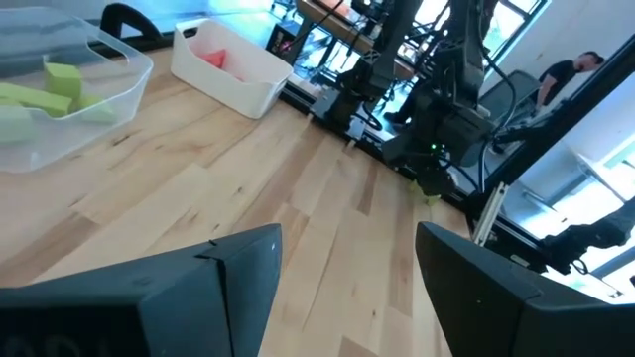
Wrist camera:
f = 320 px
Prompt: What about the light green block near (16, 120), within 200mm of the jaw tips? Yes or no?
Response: No.

